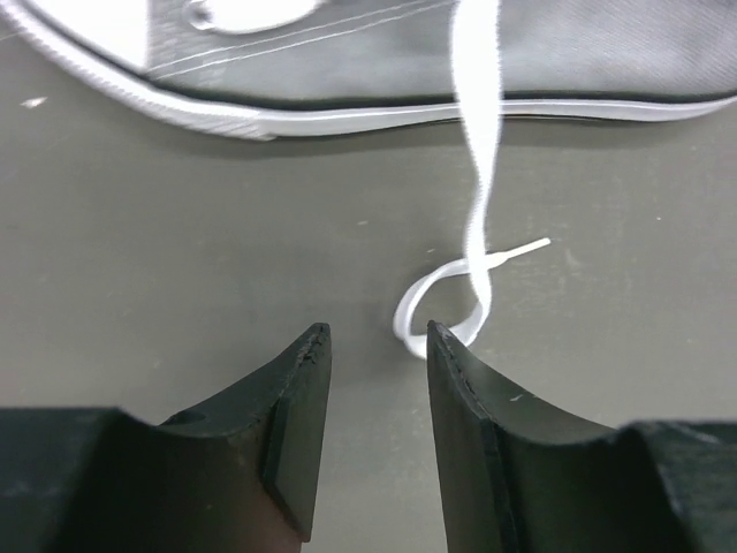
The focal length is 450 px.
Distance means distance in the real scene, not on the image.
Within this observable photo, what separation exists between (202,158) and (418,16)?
0.092 meters

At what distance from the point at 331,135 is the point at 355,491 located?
14.1cm

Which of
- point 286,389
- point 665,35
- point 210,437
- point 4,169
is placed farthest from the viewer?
point 4,169

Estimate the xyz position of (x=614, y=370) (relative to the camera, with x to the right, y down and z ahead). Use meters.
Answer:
(0.096, 0.037, 0.178)

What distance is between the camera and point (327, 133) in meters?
0.154

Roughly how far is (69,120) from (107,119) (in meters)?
0.014

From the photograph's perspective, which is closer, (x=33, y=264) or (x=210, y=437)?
(x=210, y=437)

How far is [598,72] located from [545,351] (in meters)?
0.101

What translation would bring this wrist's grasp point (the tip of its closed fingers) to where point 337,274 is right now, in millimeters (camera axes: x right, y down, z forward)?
(-15, -20, 24)

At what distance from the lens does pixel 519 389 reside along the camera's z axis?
92 millimetres

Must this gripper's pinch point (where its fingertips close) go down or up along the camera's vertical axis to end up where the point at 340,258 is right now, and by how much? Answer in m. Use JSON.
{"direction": "up", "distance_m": 0.026}

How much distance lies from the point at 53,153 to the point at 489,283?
17.3 cm

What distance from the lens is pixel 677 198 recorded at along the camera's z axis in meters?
0.171

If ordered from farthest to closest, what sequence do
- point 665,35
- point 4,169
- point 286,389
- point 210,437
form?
1. point 4,169
2. point 665,35
3. point 286,389
4. point 210,437

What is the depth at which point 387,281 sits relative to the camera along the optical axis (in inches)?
6.83

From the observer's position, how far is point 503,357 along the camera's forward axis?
0.177 meters

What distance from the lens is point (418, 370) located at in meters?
0.177

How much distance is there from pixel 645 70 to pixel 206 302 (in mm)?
167

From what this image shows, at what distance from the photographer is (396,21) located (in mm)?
129

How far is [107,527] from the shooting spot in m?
0.037

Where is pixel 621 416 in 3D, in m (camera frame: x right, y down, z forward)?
(0.100, 0.056, 0.180)

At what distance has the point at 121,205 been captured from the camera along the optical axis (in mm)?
170

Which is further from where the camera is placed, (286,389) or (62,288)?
(62,288)

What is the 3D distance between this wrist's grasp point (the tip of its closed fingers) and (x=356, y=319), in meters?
0.027

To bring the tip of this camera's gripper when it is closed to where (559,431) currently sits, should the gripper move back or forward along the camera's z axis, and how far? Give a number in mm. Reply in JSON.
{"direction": "back", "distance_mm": 82}

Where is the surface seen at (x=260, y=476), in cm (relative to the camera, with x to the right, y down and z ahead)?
(-1.7, 3.0, 6.7)
